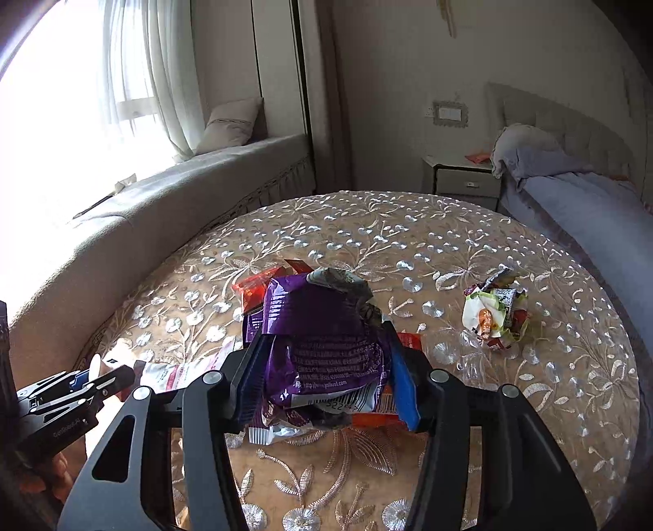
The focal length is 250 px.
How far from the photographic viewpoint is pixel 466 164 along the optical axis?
129.9 centimetres

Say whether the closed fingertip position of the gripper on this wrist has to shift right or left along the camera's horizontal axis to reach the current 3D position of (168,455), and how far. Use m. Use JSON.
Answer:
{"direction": "left", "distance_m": 0.050}

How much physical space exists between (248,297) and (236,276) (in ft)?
0.347

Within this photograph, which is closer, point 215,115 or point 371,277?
point 371,277

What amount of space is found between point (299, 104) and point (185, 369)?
1.417 m

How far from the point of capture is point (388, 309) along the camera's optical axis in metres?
0.254

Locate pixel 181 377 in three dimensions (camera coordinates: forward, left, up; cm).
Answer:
(16.7, 11.8, -8.9)

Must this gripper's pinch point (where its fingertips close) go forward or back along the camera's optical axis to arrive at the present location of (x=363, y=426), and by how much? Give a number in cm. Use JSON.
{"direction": "forward", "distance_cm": 2.7}

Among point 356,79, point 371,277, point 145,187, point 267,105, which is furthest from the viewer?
point 356,79

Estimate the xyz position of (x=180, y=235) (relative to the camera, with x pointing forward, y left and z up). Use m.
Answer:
(0.451, 0.297, 0.069)

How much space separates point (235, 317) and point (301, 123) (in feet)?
4.315

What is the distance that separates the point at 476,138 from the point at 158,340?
2.023 metres

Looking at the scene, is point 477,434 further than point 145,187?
No

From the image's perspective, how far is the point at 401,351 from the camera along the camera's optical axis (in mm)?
90

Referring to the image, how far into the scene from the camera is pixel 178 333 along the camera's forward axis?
248 mm

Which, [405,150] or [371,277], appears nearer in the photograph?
[371,277]

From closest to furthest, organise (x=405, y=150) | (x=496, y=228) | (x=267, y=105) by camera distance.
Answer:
(x=496, y=228) < (x=267, y=105) < (x=405, y=150)

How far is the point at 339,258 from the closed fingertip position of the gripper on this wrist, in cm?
22.3

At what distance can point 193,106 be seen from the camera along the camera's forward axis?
1210 millimetres

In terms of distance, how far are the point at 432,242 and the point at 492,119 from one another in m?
1.638

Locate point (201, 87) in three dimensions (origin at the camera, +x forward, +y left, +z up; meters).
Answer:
(1.187, 0.828, 1.202)

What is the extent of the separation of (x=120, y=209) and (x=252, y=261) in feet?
1.008

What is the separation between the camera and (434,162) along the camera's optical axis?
1.360 metres

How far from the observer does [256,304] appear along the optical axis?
23.5 cm

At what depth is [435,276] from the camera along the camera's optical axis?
292 millimetres

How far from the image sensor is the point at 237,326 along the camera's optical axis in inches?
10.00

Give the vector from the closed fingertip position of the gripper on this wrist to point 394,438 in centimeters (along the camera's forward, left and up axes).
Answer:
(1.5, -4.7, -8.5)
